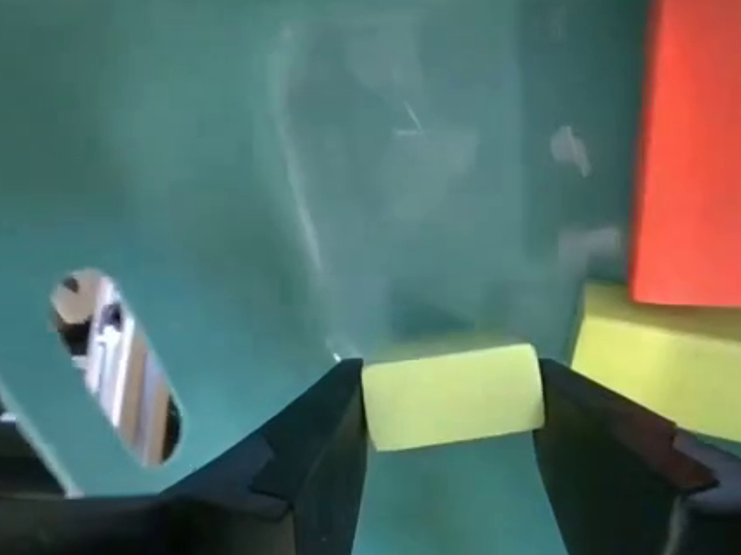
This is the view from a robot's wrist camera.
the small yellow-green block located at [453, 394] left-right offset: Left: 0.2 centimetres
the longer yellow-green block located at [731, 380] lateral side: Right
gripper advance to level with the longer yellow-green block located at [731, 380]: 1.3 centimetres
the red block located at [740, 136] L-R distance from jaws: Right: 4.6 centimetres
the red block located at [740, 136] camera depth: 9.4 centimetres
